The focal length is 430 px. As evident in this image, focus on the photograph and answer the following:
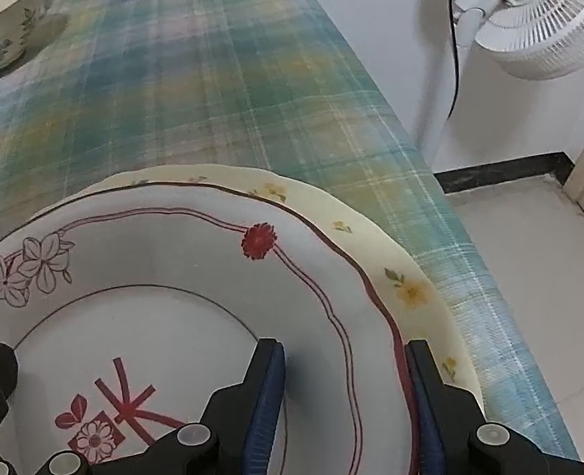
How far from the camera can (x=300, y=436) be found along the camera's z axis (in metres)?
0.110

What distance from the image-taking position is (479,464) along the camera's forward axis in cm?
6.9

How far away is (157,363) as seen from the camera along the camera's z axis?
0.447ft

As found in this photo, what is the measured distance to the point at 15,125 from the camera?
0.920 feet

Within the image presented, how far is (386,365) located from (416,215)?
123mm

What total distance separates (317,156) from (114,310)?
0.451 ft

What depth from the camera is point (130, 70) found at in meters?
0.306

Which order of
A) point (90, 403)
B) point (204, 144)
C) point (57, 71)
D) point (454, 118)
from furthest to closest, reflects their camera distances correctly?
point (454, 118) → point (57, 71) → point (204, 144) → point (90, 403)

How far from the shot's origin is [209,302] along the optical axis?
0.481 feet

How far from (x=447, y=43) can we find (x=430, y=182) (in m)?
0.660

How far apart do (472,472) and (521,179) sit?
1319 millimetres

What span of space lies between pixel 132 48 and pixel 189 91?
4.03 inches

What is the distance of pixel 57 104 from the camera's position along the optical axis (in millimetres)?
289

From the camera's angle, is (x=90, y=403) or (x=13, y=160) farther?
(x=13, y=160)

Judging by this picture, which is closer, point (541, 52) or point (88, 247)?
point (88, 247)

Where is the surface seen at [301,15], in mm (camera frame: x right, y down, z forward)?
(4, -193, 343)

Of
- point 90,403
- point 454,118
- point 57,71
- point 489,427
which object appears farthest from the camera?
point 454,118

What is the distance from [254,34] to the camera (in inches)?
12.79

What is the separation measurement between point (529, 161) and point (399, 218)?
1.137m

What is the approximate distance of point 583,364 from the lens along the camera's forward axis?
85.0 cm

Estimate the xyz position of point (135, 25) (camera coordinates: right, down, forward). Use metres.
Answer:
(-0.152, -0.198, 0.355)

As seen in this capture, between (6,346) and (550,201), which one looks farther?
(550,201)

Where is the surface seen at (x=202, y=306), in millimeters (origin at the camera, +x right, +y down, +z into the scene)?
(-31, 23, 146)
